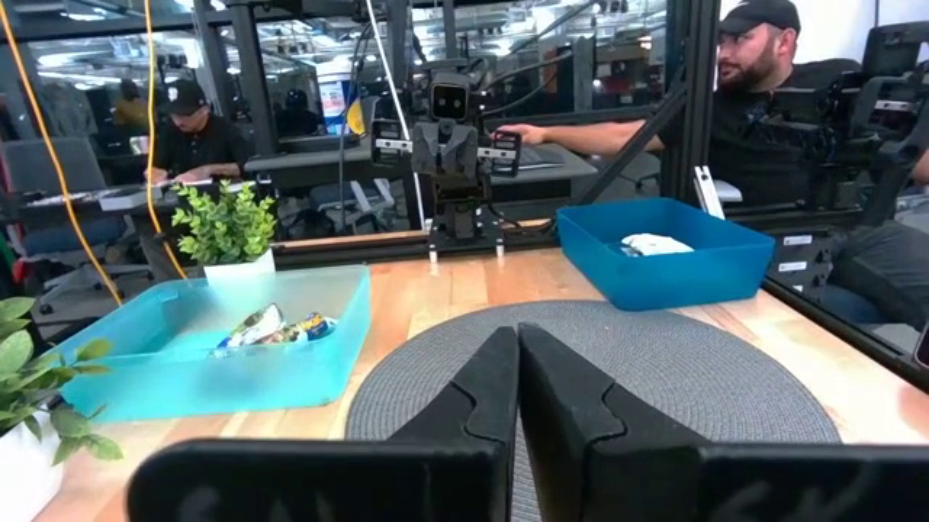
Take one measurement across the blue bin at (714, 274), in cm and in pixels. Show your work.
Actual span ≈ 23.8 cm
Edges: (572, 261), (772, 243)
Span in pixels = √((772 − 572)² + (261 − 243)²) = 201 px
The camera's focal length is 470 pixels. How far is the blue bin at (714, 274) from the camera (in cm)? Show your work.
Distance = focal length × actual span / span in pixels = 470 × 23.8 / 201 = 55.7 cm
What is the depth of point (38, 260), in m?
3.249
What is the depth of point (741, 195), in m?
0.801
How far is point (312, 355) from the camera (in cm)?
39.8
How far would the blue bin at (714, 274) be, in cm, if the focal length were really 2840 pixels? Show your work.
Distance = focal length × actual span / span in pixels = 2840 × 23.8 / 201 = 336.3 cm
